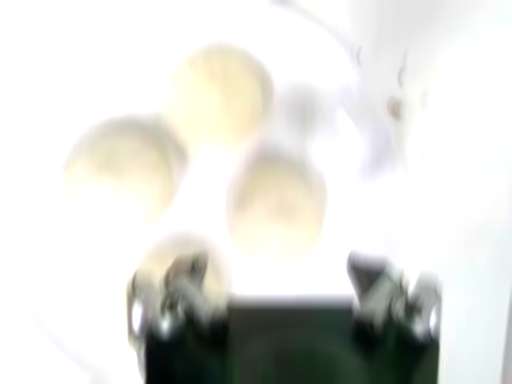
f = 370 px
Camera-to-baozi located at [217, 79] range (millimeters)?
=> 297 mm
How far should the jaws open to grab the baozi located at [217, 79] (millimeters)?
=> 90 mm
